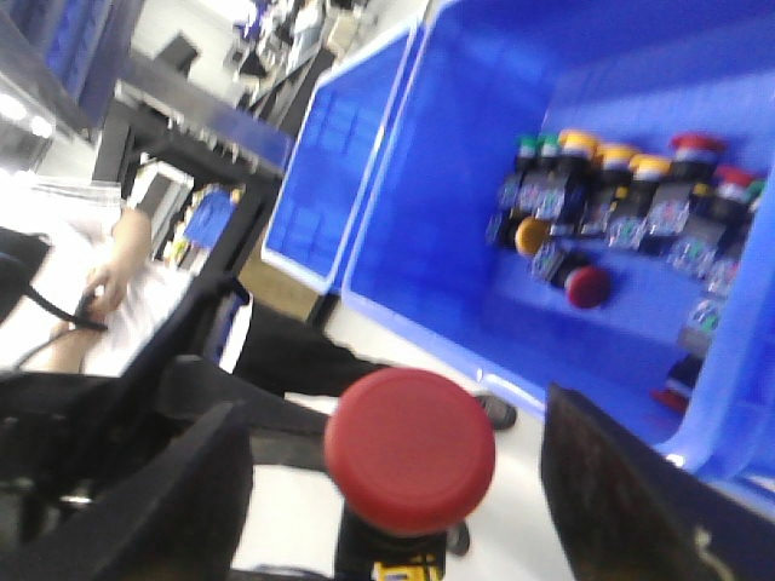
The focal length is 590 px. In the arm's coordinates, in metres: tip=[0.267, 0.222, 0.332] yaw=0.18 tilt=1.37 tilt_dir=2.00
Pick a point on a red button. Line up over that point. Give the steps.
Red button: pixel (409, 441)
Where the gripper would land: (474, 476)
Gap right in the image ≈ -0.009 m
Gap up in the image ≈ 0.010 m
Image right, in the arm's axes = (cos(yaw), sin(yaw)) = (cos(0.18), sin(0.18)) = (0.984, 0.179)
Image up, in the arm's axes = (-sin(yaw), cos(yaw)) = (-0.179, 0.984)
Move = gap right × image right + gap up × image up = -0.009 × (0.984, 0.179) + 0.010 × (-0.179, 0.984) = (-0.011, 0.008) m
Target = tip + move = (0.267, 0.222) + (-0.011, 0.008) = (0.256, 0.230) m
Length of the move = √((-0.011)² + 0.008²) = 0.014 m
Lined up before the move (within 0.02 m)? 0.014 < 0.02, so yes
